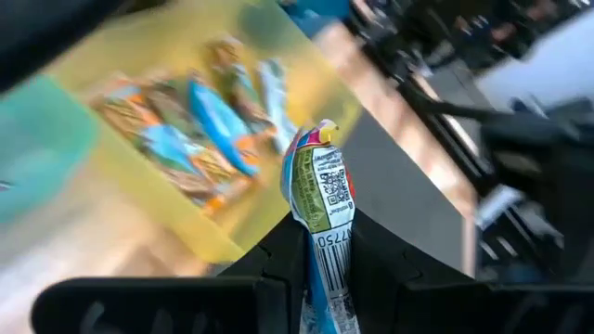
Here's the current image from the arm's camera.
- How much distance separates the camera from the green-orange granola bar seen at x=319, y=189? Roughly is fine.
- 0.09m
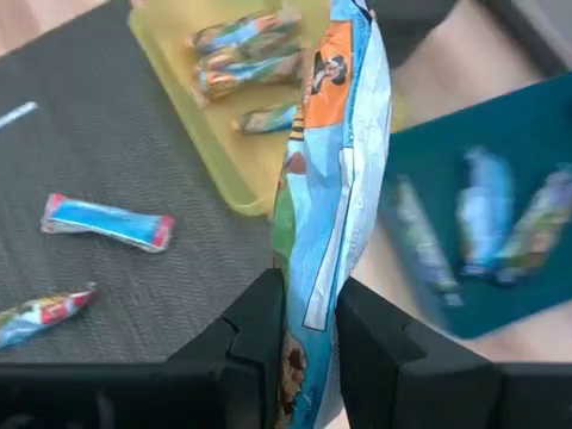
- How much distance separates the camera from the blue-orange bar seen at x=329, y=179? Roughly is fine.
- 0.10m
